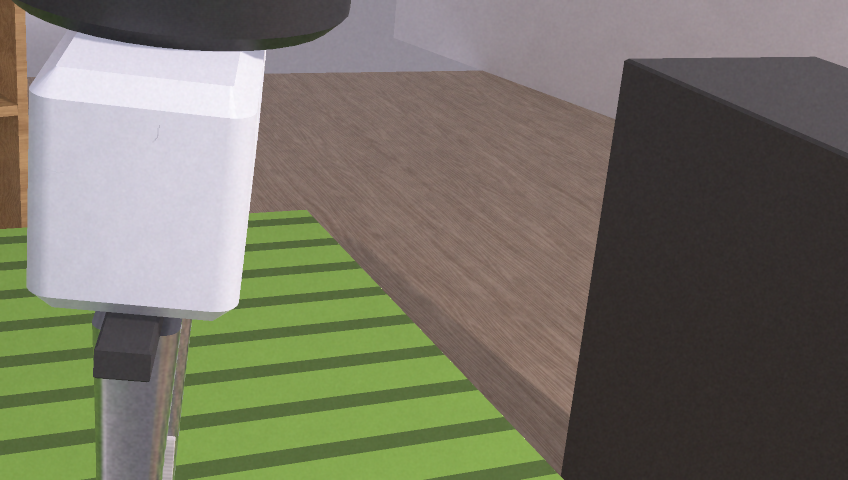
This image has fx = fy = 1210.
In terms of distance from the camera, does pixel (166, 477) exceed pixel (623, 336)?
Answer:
No
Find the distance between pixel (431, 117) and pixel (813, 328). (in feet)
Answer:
The Euclidean distance from pixel (431, 117) to pixel (813, 328) measures 10.0 ft.
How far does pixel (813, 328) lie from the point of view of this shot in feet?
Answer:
Pixel (813, 328) has a depth from the camera of 4.2 ft.
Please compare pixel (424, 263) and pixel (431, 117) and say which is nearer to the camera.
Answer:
In this photo, of pixel (424, 263) and pixel (431, 117), the one closer to the camera is pixel (424, 263).
